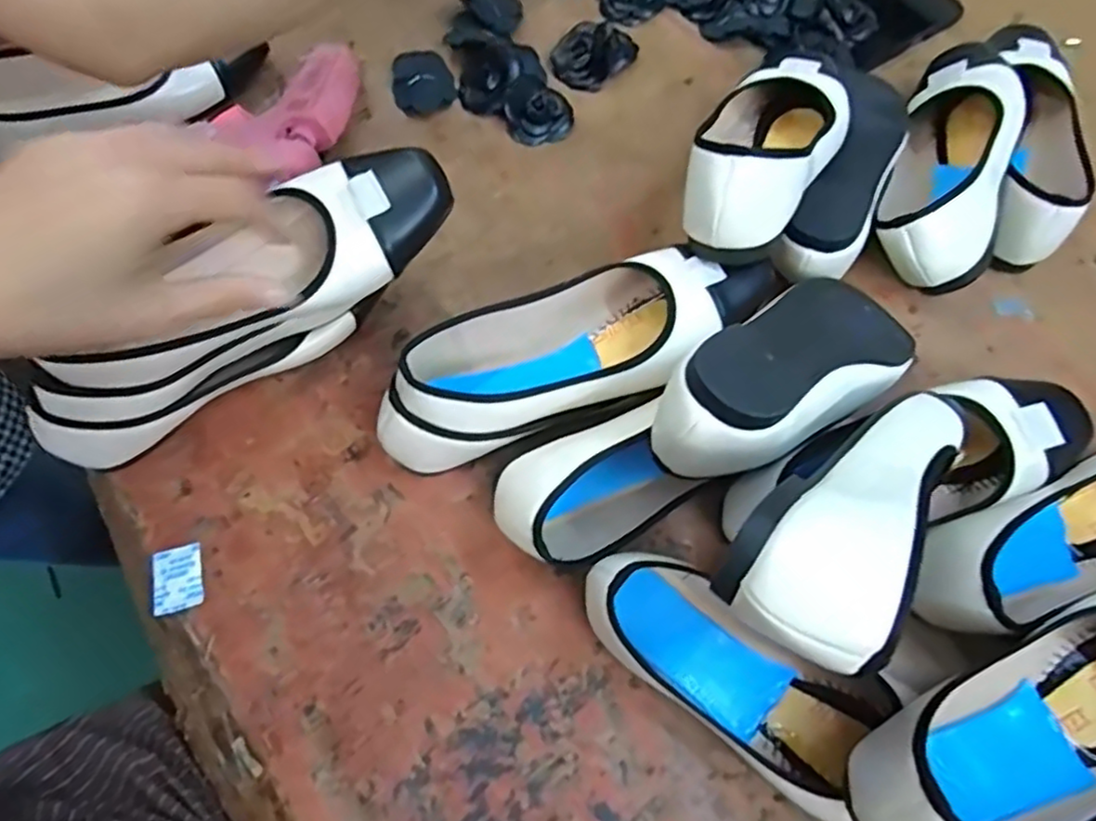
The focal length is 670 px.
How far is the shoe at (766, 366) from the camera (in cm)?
39.4
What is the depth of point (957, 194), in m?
0.478
